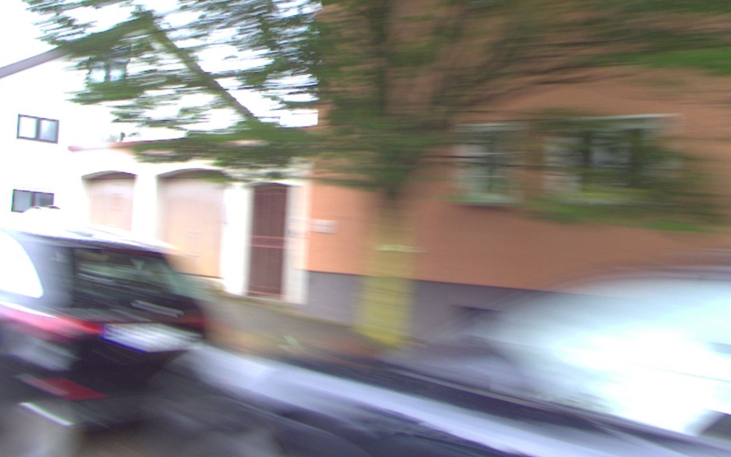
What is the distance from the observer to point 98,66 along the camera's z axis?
609cm

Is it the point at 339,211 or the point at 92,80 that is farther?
the point at 339,211

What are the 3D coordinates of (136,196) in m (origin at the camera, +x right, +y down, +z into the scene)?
(-5.31, -0.70, 13.69)

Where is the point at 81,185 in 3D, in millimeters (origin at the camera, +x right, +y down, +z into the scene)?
(-7035, -1020, 14627)

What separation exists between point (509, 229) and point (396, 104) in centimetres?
379

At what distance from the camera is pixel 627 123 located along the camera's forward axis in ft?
15.4

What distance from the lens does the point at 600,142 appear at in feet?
17.9

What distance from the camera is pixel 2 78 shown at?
71.0 feet

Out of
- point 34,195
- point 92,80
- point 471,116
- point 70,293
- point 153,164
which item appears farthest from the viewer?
point 34,195

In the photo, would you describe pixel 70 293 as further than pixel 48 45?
No

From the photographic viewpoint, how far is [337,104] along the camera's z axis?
5.13 meters

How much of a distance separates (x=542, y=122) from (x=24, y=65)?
73.8 feet

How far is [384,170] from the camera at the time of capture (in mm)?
5309

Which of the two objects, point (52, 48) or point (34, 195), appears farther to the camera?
point (34, 195)

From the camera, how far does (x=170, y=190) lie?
1308 centimetres

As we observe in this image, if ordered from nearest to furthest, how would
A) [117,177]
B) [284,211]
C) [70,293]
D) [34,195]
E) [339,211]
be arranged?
[70,293]
[339,211]
[284,211]
[117,177]
[34,195]

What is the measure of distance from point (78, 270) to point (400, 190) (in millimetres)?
3268

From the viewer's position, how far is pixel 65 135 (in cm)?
2286

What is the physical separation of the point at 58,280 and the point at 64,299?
270 mm

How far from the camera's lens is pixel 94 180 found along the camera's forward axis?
14636 millimetres

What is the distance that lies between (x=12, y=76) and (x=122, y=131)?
1915cm

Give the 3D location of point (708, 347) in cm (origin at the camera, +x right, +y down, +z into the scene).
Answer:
(96, 32, 161)

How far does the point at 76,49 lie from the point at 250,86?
5.40ft
